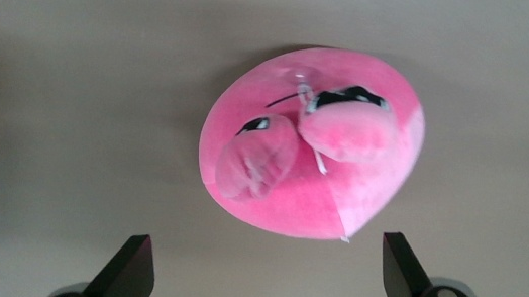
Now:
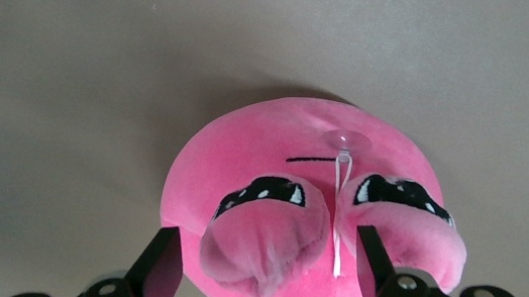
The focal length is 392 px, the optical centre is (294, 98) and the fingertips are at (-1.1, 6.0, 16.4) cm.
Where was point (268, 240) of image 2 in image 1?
[246, 157]
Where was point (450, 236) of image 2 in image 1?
[376, 112]
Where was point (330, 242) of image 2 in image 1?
[310, 152]
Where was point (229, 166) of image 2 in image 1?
[229, 127]
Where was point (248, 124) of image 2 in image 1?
[235, 92]
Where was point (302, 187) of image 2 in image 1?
[268, 118]
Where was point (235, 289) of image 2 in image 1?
[243, 198]
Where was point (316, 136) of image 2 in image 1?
[287, 81]
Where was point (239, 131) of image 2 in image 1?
[230, 100]
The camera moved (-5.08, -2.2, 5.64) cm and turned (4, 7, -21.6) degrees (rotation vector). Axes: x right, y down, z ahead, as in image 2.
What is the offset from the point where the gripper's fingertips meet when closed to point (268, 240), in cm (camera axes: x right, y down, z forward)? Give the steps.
Match in image 1: (246, 157)
Lens distortion: small
With the camera's turn undone = (246, 157) rotated by (-4, -7, 21.6) degrees = (172, 155)
Disparity in x = 172 - 268 = -96 px
Pixels from centre = 172 - 294 = -122 px
Depth = (focal length * move right - pixels from centre * move ahead) / disparity = (392 * (-5.08) - (-122) * 5.64) / (-96) = (-1991.36 - (-688.08)) / (-96) = -1303.28 / (-96) = 13.6 cm
Right of the camera = (x - centre x) * depth / focal length = (268 - 294) * 13.6 / 392 = -0.9 cm
Down from the camera = (y - centre y) * depth / focal length = (240 - 98) * 13.6 / 392 = 4.9 cm
Offset = (right, down, depth) - fingertips = (-0.9, 4.9, 13.6) - (-1.1, 6.0, 16.4) = (0.2, -1.1, -2.8) cm
Between the fingers? maybe
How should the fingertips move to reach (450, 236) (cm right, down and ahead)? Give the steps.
Match in image 1: (376, 112)
Lens distortion: small
With the camera's turn undone = (376, 112) rotated by (-4, -7, 21.6) degrees = (313, 159)
Disparity in x = 313 - 450 = -137 px
Pixels from centre = 313 - 294 = 19 px
Depth = (focal length * move right - pixels from centre * move ahead) / disparity = (392 * (-5.08) - 19 * 5.64) / (-137) = (-1991.36 - 107.16) / (-137) = -2098.52 / (-137) = 15.3 cm
Right of the camera = (x - centre x) * depth / focal length = (450 - 294) * 15.3 / 392 = 6.1 cm
Down from the camera = (y - centre y) * depth / focal length = (236 - 98) * 15.3 / 392 = 5.4 cm
Offset = (right, down, depth) - fingertips = (6.1, 5.4, 15.3) - (-1.1, 6.0, 16.4) = (7.2, -0.6, -1.1) cm
Between the fingers? no
